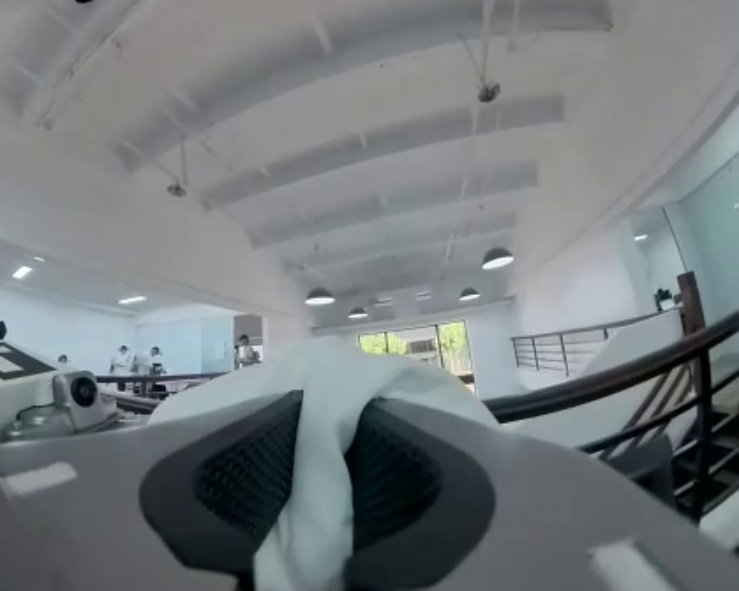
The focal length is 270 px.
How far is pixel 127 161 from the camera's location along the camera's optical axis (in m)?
2.202

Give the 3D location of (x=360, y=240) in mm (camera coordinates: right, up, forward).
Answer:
(-165, 1090, 5267)

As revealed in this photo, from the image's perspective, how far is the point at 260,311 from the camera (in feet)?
16.914

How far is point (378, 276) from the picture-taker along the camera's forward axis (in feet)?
22.688

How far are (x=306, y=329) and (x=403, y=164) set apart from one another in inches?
190.71

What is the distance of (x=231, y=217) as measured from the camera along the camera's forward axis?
13.054ft

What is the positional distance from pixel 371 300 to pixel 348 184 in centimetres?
368.9

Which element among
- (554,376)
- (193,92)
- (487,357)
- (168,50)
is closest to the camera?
(168,50)

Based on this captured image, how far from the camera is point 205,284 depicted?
375.4 centimetres

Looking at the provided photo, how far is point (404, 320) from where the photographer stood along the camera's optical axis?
690.1cm

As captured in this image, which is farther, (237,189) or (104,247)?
(237,189)

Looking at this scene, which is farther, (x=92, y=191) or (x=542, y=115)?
(x=542, y=115)

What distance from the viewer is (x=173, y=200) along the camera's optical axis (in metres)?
3.069

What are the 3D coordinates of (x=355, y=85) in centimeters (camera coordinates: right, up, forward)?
(-7.9, 207.0, 219.0)

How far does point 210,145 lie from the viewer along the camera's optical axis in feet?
8.195

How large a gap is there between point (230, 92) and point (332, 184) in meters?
2.044

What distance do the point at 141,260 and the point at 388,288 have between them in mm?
5514

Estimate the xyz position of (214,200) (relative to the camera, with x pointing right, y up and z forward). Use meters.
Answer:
(-2.352, 1.438, 3.483)

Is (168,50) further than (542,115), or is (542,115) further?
(542,115)

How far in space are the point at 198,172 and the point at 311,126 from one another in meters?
1.665

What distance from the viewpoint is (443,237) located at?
18.105 feet

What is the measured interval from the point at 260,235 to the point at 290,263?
4.124 feet

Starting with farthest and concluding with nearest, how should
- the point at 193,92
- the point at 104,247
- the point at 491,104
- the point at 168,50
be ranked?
1. the point at 491,104
2. the point at 104,247
3. the point at 193,92
4. the point at 168,50
